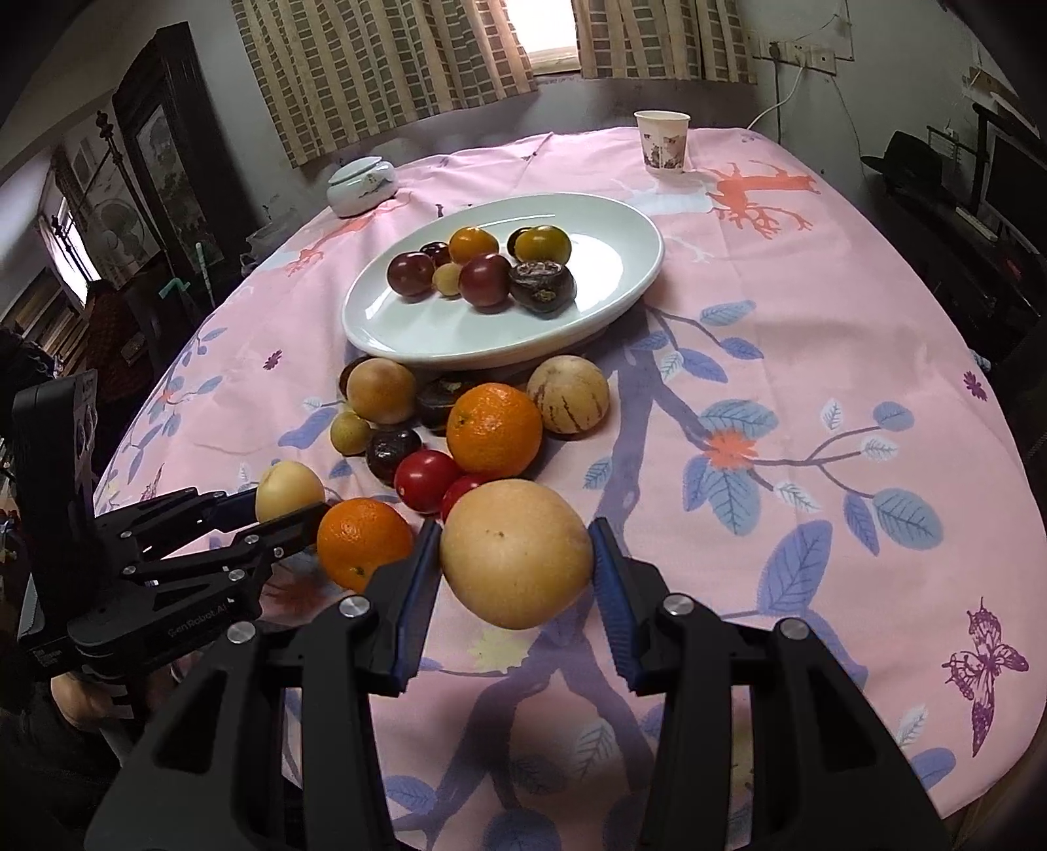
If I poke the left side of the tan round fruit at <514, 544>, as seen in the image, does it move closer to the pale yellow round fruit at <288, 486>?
no
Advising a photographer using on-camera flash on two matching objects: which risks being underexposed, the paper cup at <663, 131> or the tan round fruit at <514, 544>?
the paper cup
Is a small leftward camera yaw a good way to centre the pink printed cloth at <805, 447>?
no
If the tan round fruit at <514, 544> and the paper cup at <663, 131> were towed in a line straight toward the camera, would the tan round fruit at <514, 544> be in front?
yes
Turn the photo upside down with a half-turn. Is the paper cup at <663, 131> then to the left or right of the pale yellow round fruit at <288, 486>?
left
